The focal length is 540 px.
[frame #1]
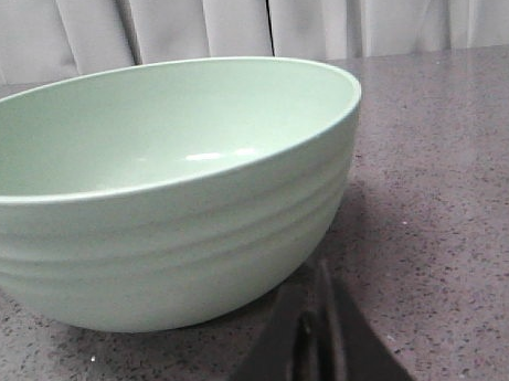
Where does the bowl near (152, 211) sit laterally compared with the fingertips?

Left by 2.0 in.

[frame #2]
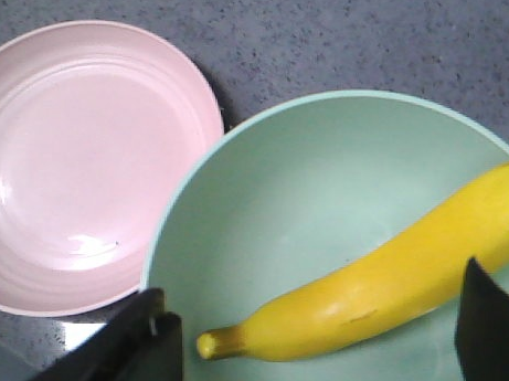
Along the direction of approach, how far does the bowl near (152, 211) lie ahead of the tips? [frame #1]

Around 2.4 in.

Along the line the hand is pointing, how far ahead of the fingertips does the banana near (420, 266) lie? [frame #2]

Around 5.2 in.

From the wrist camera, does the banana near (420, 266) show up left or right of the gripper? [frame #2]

Right.

